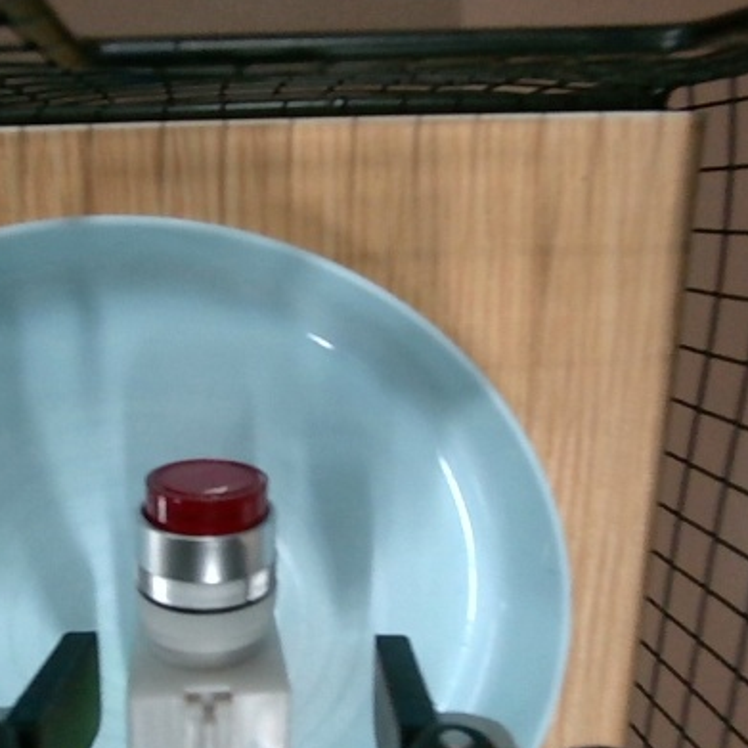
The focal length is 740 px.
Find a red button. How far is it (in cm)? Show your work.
Location: (196, 494)
Edge pixels: (148, 497), (266, 497)
Span in pixels = 266 - 148 = 118 px
True span ≈ 2.2 cm
Distance from the camera = focal length × true span / span in pixels = 740 × 2.2 / 118 = 13.8 cm
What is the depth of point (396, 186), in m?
0.154
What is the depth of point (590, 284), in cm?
16.4
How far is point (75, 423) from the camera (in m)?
0.157
